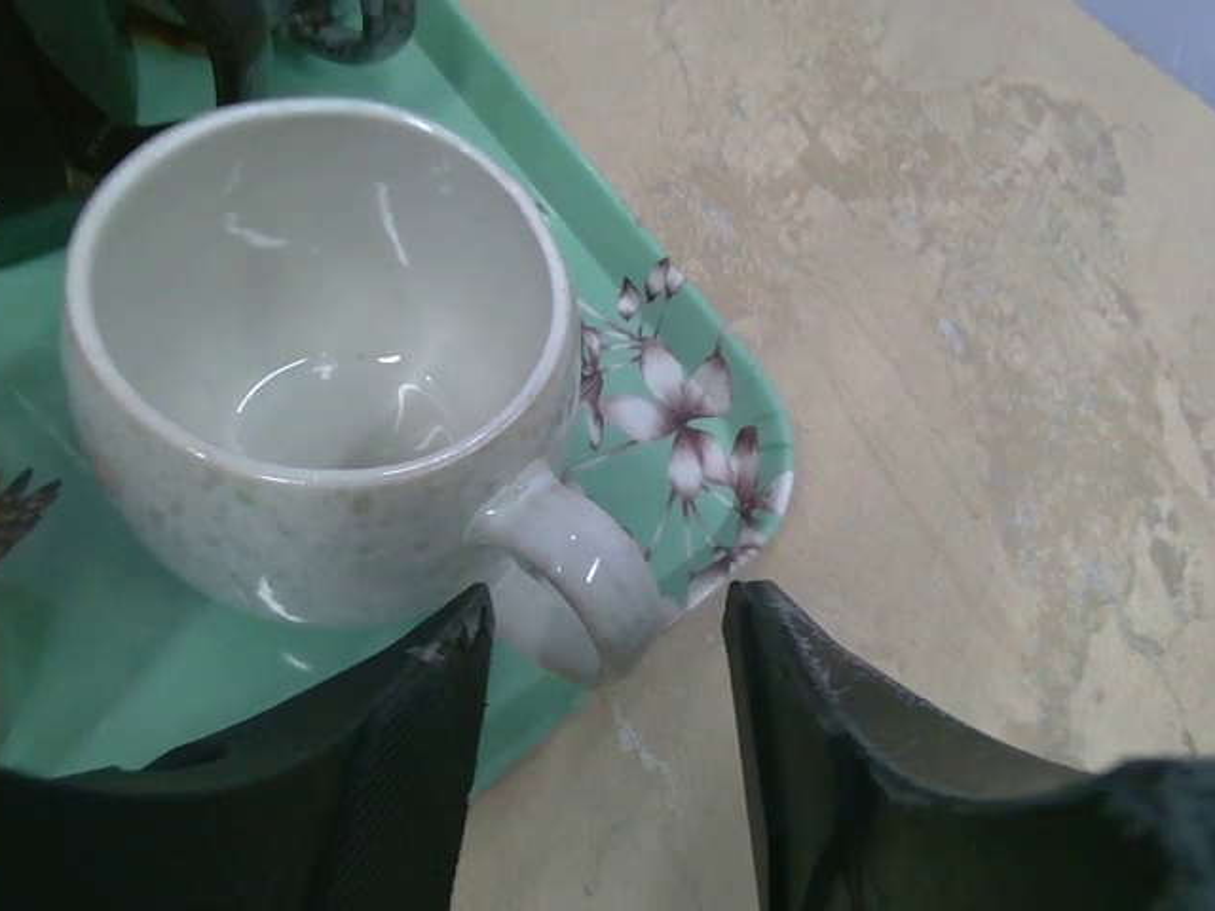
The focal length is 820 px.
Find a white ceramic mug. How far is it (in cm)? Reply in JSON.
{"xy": [323, 312], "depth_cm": 18.6}
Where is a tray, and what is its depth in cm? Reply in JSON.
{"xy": [139, 665], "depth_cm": 18.0}
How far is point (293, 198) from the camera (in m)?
0.160
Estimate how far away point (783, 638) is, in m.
0.120
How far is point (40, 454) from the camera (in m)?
0.189
